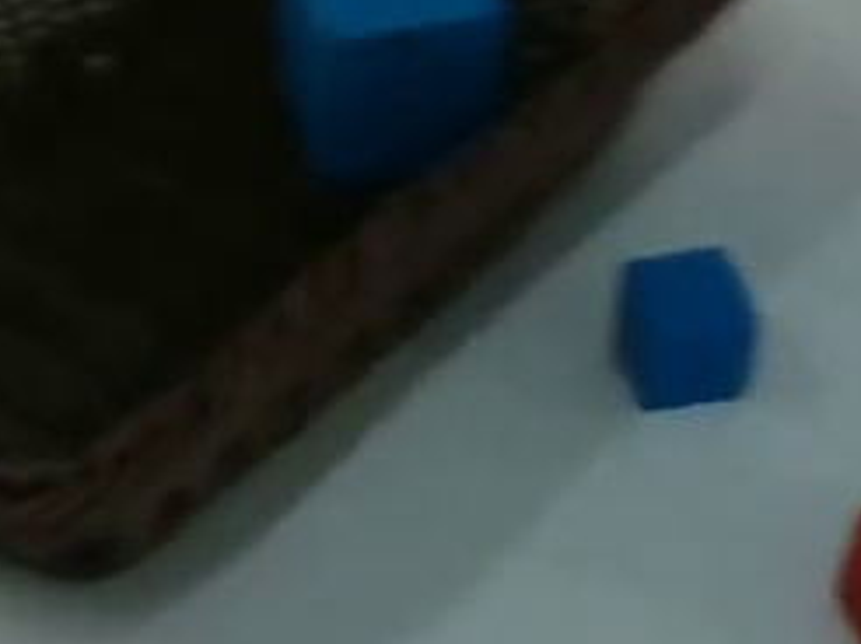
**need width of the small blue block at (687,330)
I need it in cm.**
To fit around the small blue block at (687,330), the fingers should spread 3.6 centimeters.

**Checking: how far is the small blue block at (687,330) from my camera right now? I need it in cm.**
The small blue block at (687,330) appears at a camera distance of 53.1 centimeters.

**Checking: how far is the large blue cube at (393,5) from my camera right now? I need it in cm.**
The depth at the large blue cube at (393,5) is 55.4 centimeters.

